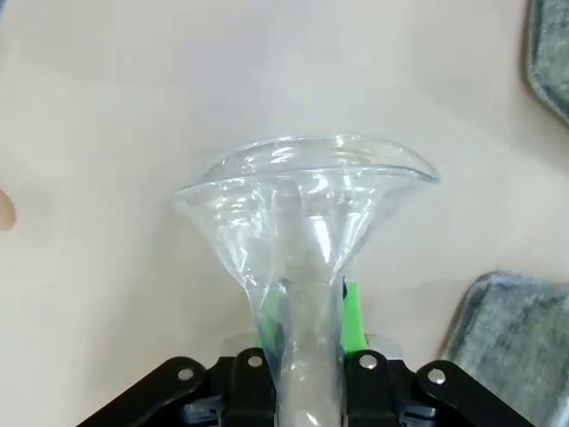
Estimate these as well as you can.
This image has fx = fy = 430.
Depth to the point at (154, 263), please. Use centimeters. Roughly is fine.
approx. 18 cm
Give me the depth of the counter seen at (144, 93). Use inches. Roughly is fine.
approx. 7 in
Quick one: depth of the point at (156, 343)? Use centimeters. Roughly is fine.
approx. 18 cm
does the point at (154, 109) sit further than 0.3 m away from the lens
no
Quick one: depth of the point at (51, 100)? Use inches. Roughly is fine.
approx. 6 in
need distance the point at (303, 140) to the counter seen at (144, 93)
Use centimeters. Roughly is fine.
approx. 7 cm
